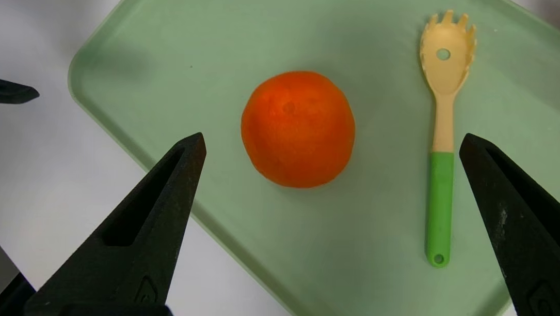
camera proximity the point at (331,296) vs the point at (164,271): point at (164,271)
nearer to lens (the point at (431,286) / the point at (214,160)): point at (431,286)
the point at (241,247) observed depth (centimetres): 26
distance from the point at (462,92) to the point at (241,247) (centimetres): 20
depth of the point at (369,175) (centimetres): 24
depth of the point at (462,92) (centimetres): 24
